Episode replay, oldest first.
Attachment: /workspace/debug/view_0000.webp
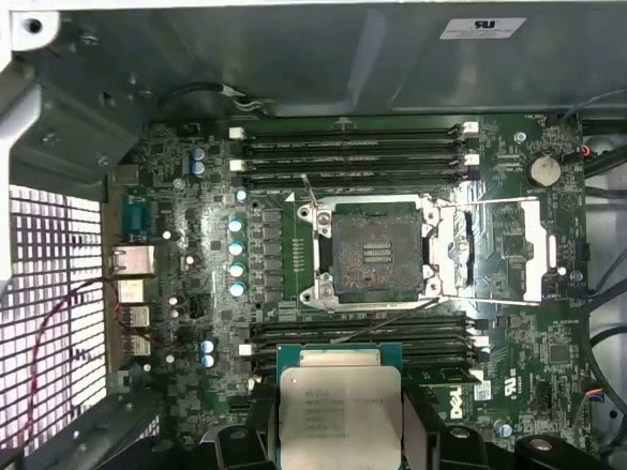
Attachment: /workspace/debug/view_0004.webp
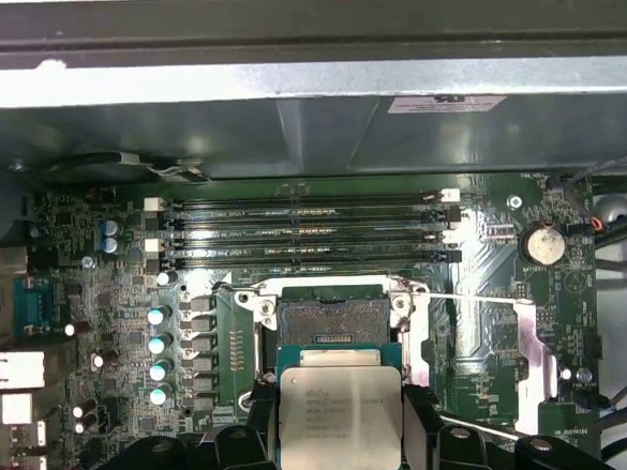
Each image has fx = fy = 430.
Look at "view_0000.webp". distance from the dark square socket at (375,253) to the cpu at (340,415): 14.2 cm.
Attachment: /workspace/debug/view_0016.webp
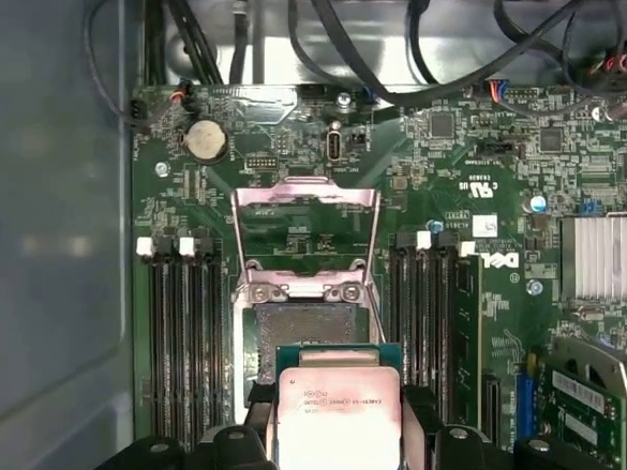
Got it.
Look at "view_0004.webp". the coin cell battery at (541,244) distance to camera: 22.4 cm.
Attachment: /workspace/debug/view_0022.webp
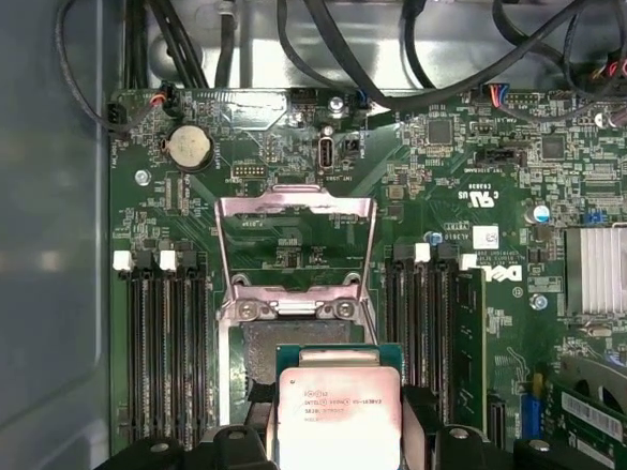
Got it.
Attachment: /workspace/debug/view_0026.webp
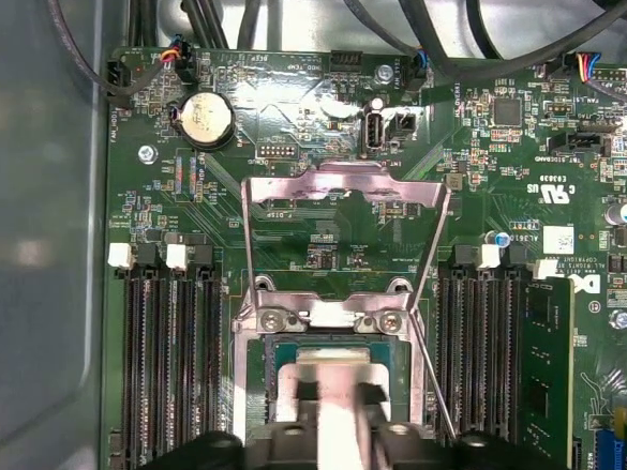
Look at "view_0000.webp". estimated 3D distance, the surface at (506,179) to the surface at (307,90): 14.7 cm.
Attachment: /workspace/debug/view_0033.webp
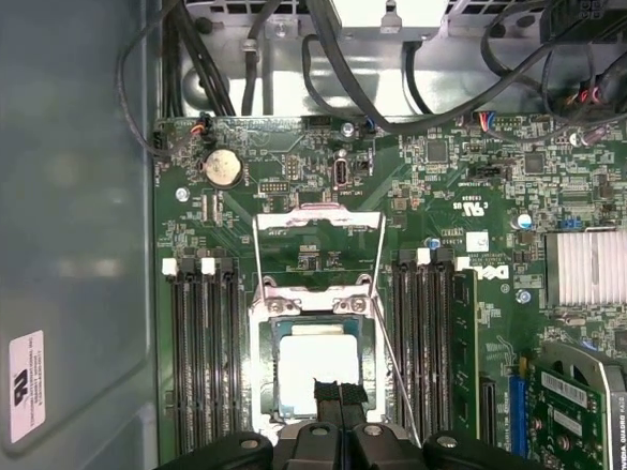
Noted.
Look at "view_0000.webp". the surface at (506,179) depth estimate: 28.5 cm.
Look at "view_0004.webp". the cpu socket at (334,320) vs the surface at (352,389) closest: The surface at (352,389).
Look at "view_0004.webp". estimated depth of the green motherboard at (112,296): 22.8 cm.
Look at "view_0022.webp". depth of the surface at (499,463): 10.4 cm.
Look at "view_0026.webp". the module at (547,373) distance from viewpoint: 15.3 cm.
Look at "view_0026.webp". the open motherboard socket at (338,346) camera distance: 16.5 cm.
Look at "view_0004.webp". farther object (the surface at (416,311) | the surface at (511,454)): The surface at (416,311).
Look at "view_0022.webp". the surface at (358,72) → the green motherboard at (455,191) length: 8.0 cm.
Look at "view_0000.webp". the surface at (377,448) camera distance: 14.9 cm.
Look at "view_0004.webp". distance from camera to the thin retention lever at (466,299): 23.0 cm.
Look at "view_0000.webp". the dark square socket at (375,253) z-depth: 27.8 cm.
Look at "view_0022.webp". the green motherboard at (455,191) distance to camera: 21.4 cm.
